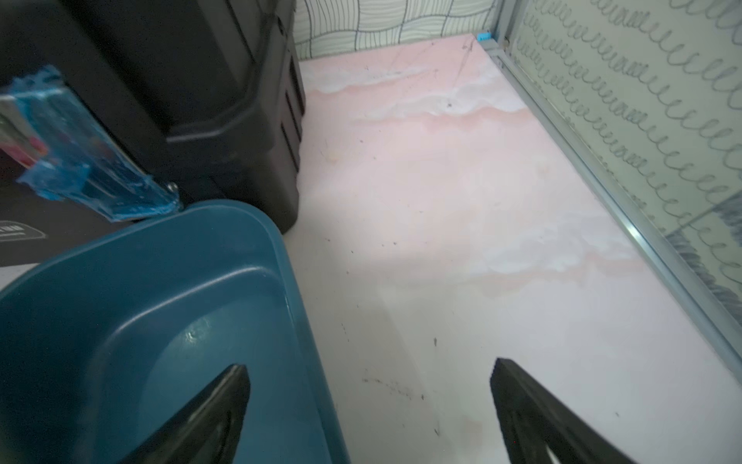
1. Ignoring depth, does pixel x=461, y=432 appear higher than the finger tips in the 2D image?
no
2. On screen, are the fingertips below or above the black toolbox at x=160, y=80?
below
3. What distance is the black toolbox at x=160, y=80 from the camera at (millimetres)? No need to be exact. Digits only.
104
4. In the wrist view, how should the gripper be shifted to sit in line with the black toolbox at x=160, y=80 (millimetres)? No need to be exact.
left: 84; up: 90
